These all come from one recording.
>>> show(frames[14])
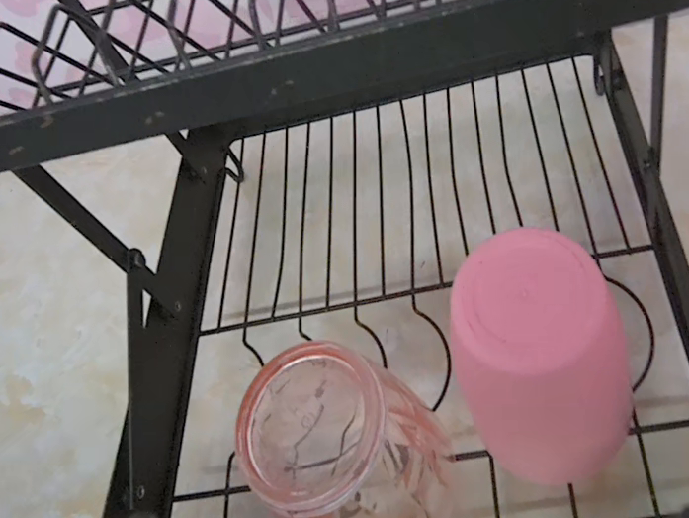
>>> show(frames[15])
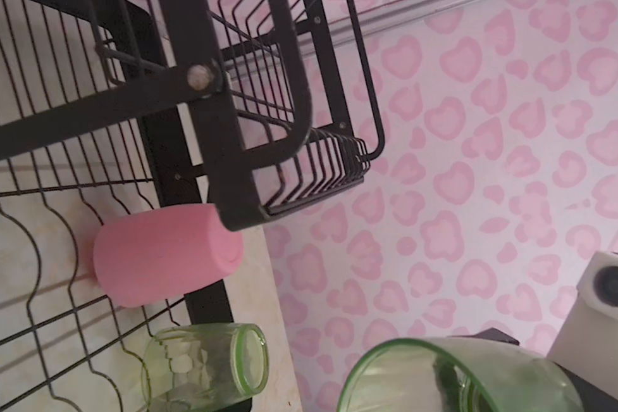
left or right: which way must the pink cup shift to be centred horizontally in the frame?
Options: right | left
right

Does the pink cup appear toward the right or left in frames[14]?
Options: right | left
right

